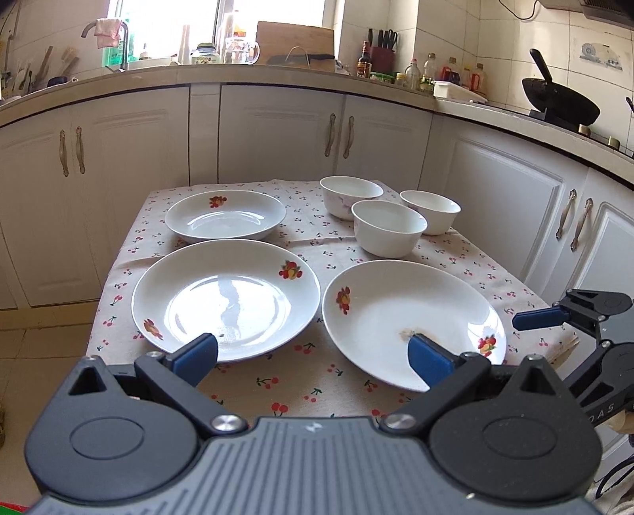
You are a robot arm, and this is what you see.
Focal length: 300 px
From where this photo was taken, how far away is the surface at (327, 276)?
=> 34.7 centimeters from the camera.
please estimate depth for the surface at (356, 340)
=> I'd estimate 26.2 centimeters.
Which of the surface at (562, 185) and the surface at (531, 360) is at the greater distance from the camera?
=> The more distant is the surface at (562, 185).
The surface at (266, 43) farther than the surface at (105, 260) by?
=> By about 16.5 centimeters.
